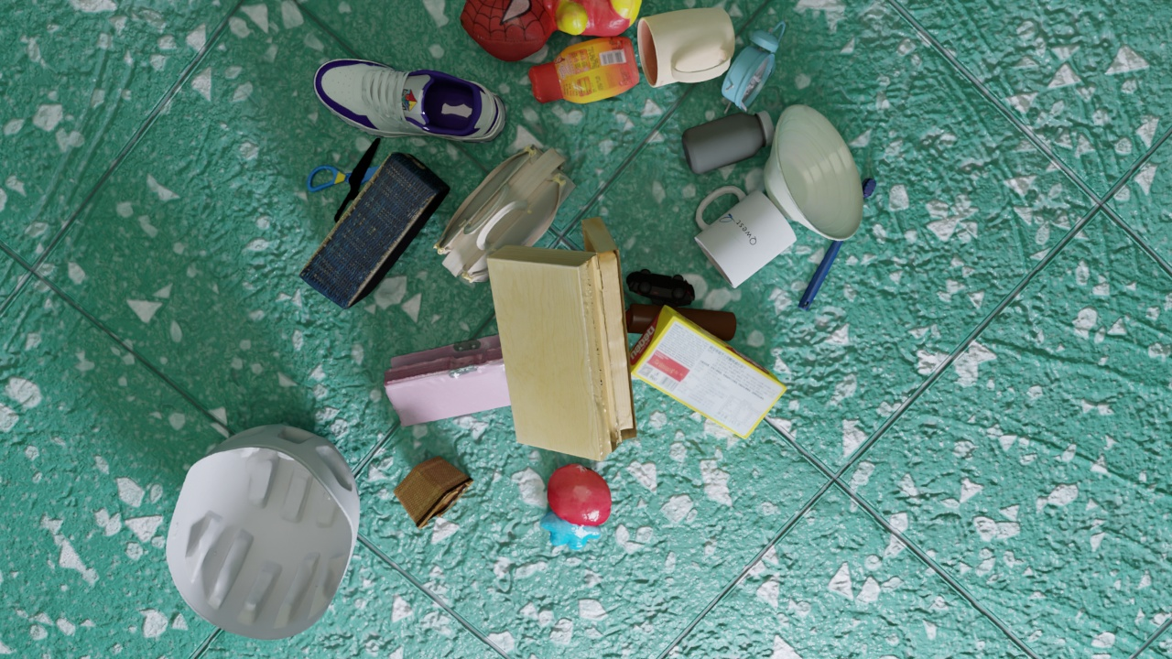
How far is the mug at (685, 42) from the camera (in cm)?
102.4
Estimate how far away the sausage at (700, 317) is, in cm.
109.2
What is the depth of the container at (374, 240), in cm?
103.7
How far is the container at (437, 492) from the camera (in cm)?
111.0
